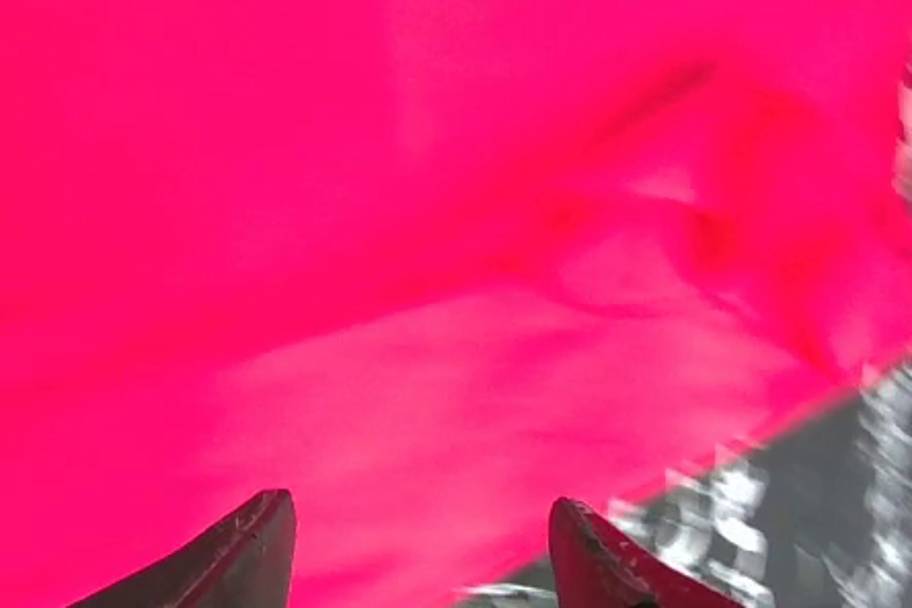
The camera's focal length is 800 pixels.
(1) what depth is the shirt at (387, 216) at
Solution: 240 mm
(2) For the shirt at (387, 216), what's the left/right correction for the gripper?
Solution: left 12 mm
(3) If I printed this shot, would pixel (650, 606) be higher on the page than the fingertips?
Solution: no
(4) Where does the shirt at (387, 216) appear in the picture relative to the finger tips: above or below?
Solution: above
